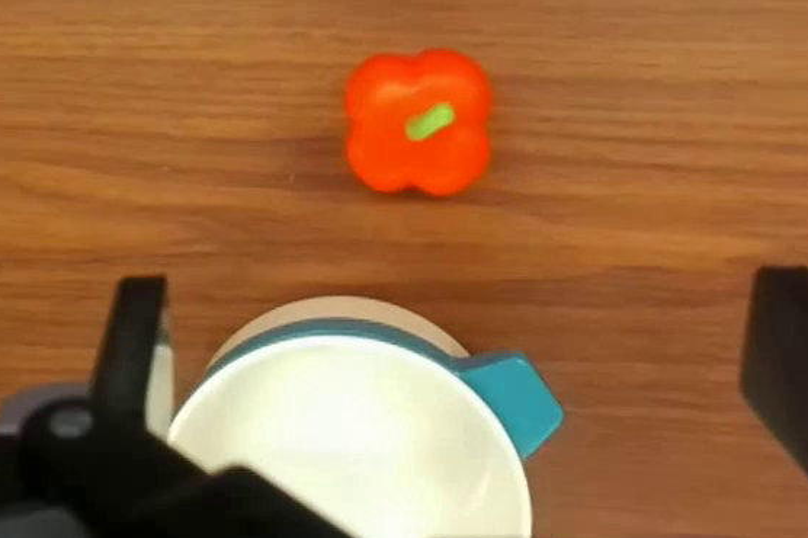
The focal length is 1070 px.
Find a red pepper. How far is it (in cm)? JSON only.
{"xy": [417, 99], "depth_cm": 32.9}
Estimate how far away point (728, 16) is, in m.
0.367
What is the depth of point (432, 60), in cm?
32.9
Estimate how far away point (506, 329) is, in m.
0.395
